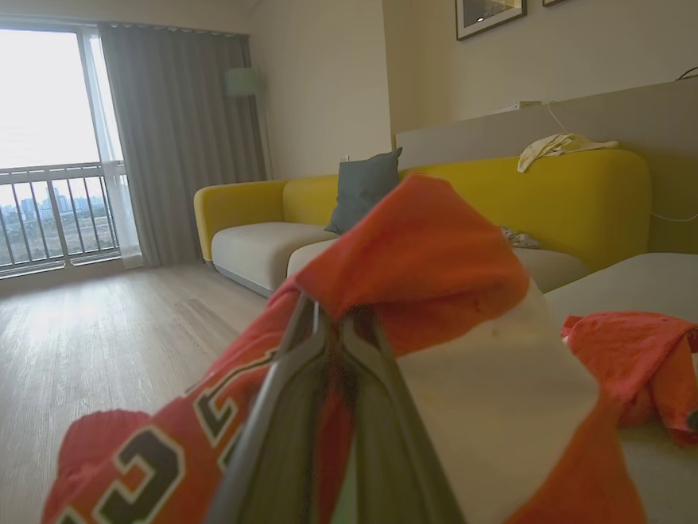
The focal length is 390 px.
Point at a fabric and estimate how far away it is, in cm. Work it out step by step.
Position in the image: (187, 126)
Edge pixels: (121, 147), (257, 127)
Apparent span = sqrt((257 - 121)^2 + (147 - 127)^2) = 137 px
True span: about 117.4 cm
Distance from the camera = focal length * true span / apparent span = 390 * 117.4 / 137 = 334.2 cm
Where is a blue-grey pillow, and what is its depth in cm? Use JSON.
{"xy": [367, 178], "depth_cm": 196.3}
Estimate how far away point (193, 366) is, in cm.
144.7
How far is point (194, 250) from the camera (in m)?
3.476
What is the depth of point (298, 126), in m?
3.220
